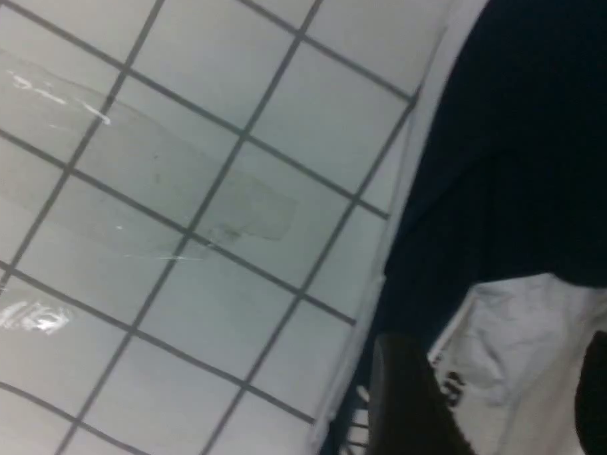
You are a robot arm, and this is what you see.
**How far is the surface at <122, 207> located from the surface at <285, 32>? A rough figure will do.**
About 84 mm apart.

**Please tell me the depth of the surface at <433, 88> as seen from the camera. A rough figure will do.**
217 mm, roughly.

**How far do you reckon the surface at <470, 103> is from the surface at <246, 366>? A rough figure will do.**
About 124 mm apart.

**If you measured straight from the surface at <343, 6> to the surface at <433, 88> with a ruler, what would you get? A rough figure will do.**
It comes to 43 mm.

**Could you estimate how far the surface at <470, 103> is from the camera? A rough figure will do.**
It's roughly 217 mm from the lens.

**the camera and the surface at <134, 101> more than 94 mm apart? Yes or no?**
Yes

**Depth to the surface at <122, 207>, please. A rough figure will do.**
The surface at <122, 207> sits about 211 mm away.

